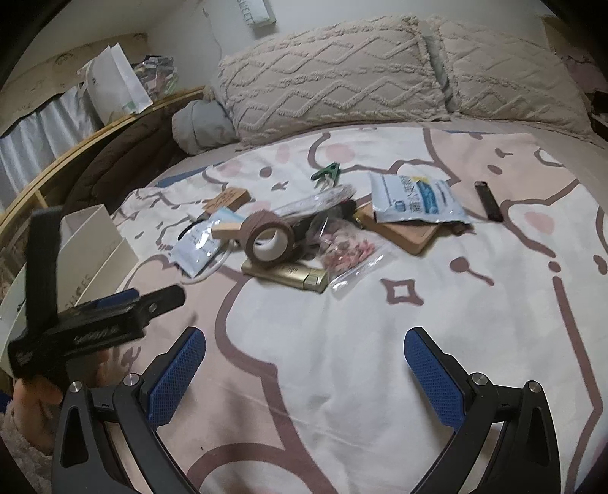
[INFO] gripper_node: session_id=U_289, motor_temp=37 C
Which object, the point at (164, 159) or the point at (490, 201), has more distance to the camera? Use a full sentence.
Given the point at (164, 159) and the point at (490, 201), the farther one from the lens is the point at (164, 159).
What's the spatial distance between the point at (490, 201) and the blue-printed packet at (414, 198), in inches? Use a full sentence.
distance from the point at (490, 201) to the blue-printed packet at (414, 198) is roughly 4.0 inches
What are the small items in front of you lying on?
A patterned bedspread on a bed
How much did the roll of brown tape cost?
I can't tell the price of the tape from a photo.
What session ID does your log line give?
The session ID in the log line is U_289.
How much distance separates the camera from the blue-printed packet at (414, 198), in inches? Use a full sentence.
The blue-printed packet at (414, 198) appears at a camera distance of 7.2 inches.
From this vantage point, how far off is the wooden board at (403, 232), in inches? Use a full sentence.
As far as I can tell, the wooden board at (403, 232) is 6.9 inches from the camera.
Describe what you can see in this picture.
A pile of small items, including a roll of brown tape, plastic packets and a green clip, lies on a patterned bedspread in front of my gripper, with textured pillows behind.
